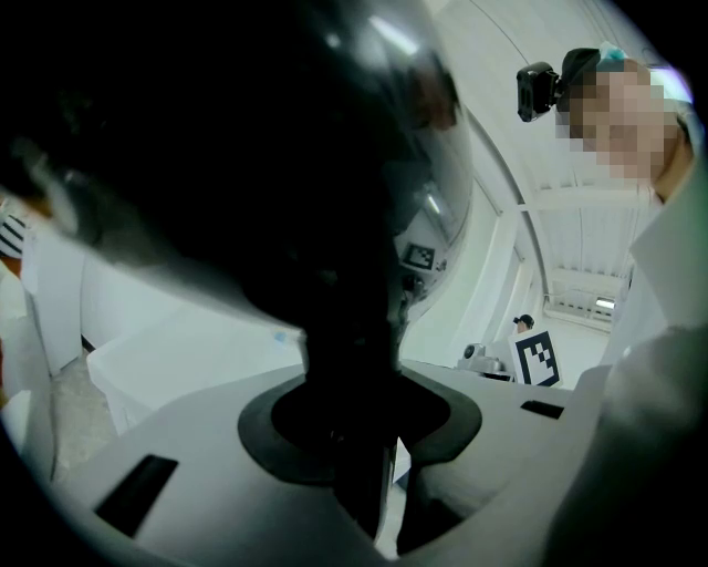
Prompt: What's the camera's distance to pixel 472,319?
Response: roughly 1.36 m

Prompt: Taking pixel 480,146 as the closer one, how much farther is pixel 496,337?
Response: roughly 0.74 m

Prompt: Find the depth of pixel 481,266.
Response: roughly 1.45 m

